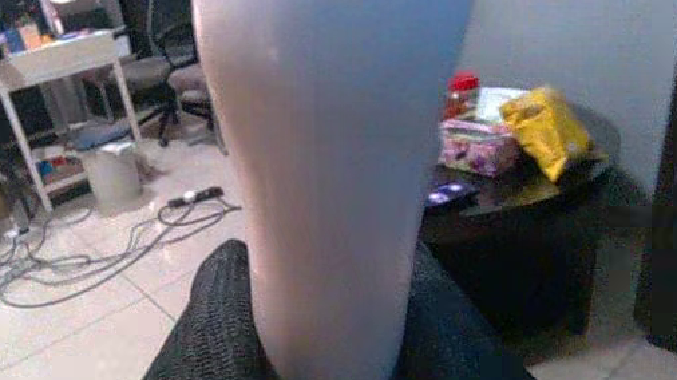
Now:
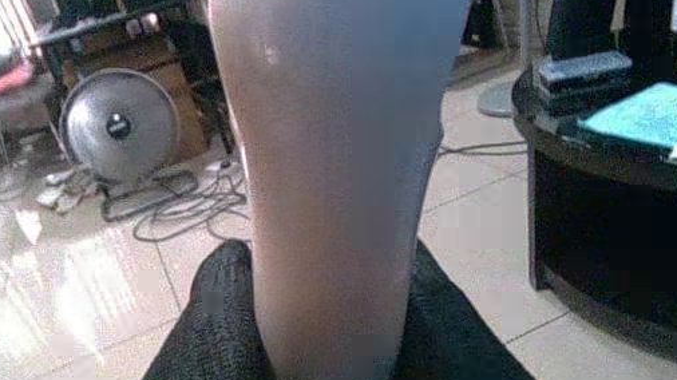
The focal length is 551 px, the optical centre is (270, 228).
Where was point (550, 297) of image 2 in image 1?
hidden
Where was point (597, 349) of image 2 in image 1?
hidden
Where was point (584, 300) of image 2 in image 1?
hidden
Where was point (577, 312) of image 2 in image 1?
hidden
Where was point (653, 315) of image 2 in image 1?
hidden
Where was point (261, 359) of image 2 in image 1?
on the gripper
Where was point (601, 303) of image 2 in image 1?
hidden
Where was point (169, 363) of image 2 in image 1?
on the gripper
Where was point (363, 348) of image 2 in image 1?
on the gripper
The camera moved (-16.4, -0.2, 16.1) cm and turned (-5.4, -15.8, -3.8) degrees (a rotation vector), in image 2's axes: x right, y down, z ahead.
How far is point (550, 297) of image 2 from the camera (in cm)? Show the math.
Match in image 1: hidden, so can't triangulate
Depth ~ 116.6 cm
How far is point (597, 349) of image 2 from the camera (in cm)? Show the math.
Match in image 1: hidden, so can't triangulate
Depth ~ 102.3 cm
